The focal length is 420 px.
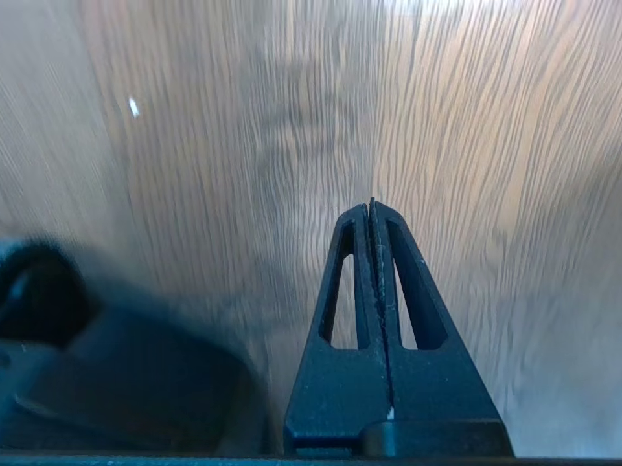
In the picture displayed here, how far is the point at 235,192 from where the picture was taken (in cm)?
43.4

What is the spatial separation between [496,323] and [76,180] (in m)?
0.504

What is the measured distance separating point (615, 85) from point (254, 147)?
0.334 meters

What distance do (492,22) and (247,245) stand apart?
319 mm

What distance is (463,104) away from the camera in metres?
0.373

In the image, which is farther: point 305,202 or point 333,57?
point 305,202

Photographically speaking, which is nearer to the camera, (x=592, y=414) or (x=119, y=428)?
(x=119, y=428)

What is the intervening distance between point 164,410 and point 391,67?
0.371m

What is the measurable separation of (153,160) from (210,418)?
0.261m

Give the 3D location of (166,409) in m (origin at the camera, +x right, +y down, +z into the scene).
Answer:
(-0.133, 0.163, 0.393)

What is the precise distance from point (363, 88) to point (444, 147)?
3.81 inches

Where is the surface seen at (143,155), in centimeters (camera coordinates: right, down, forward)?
(-16.3, -7.7, 41.7)

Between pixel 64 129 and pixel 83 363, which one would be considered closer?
pixel 83 363

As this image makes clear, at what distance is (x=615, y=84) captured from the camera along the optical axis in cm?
35.5

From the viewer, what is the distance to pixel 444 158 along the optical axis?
403 mm

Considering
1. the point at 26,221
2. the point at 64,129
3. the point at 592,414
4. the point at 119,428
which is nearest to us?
the point at 119,428

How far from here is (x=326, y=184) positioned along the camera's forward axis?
1.392 ft

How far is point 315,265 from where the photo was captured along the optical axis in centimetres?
48.0

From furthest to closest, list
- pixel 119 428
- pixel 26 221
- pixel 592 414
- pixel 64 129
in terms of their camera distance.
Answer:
1. pixel 592 414
2. pixel 26 221
3. pixel 64 129
4. pixel 119 428

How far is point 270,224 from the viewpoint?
453 millimetres

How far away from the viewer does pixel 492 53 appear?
13.75 inches

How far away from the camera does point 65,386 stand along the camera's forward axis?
0.310 metres

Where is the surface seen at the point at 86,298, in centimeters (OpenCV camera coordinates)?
(-27.0, 7.9, 51.8)
